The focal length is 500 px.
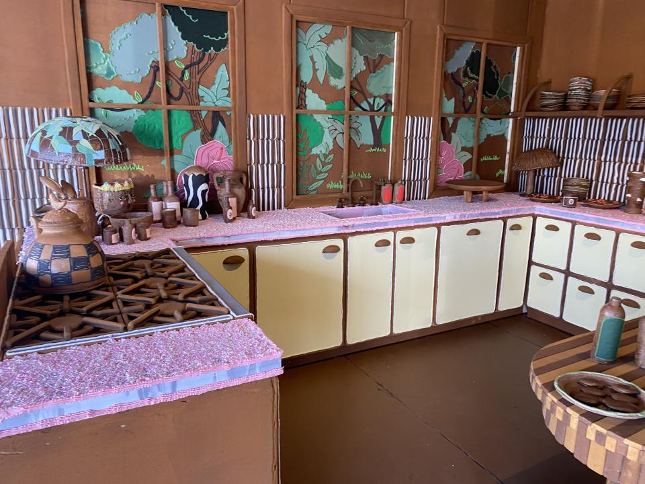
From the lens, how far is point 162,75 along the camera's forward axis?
3316 millimetres

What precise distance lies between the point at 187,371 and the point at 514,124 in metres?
4.48

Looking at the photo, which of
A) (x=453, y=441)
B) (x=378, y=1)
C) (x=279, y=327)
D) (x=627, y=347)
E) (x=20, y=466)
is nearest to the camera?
(x=20, y=466)

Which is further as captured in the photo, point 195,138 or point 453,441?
point 195,138

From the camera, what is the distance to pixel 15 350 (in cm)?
145

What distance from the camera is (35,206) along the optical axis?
3.12 meters

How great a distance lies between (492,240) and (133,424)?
11.2 ft

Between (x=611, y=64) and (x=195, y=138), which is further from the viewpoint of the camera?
(x=611, y=64)

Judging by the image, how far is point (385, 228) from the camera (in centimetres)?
359

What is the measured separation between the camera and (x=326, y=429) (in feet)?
9.16

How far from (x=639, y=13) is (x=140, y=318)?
4470 millimetres

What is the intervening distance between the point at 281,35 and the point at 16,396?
10.1 feet

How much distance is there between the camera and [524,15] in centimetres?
464

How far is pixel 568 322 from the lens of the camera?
4082 millimetres

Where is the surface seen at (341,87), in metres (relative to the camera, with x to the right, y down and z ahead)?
(0.15, -1.23, 3.98)

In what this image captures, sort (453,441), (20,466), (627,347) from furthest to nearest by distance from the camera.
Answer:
1. (453,441)
2. (627,347)
3. (20,466)

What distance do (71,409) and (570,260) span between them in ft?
12.6

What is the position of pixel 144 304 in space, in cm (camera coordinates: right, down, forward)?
(-65, 23, 182)

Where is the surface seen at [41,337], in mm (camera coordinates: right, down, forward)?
(-871, 297, 1544)

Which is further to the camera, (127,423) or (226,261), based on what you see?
(226,261)

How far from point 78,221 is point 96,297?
325mm

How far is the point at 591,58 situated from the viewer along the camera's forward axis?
4402 mm

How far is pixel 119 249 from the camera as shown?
268 centimetres
